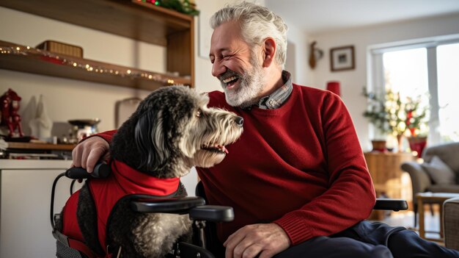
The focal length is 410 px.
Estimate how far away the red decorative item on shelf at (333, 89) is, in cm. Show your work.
Endpoints: (337, 81), (337, 95)
Real size: about 21.8 cm
Size in the image = 95 - 81 = 14 px
Depth = focal length * real size / size in the image = 410 * 21.8 / 14 = 638.4 cm
